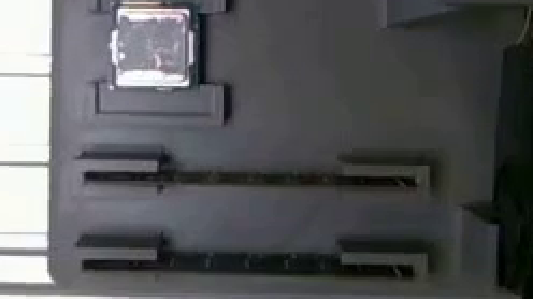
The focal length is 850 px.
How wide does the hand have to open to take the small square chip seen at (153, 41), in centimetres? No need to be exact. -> 4 centimetres
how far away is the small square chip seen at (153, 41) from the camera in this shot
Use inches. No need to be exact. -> 14 inches
